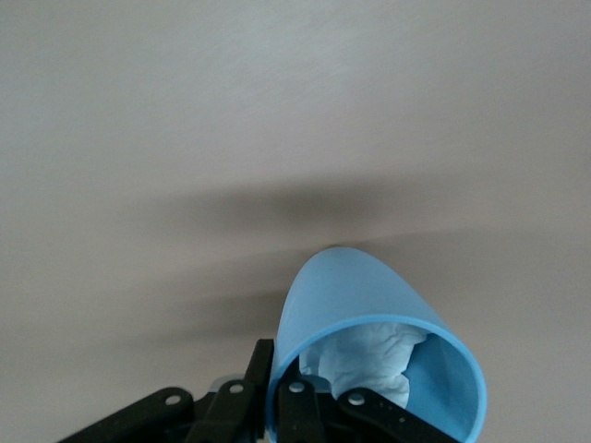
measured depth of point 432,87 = 20.4 cm
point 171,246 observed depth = 23.1 cm
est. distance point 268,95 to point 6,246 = 19.6 cm
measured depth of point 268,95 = 20.5 cm
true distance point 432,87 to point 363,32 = 5.0 cm
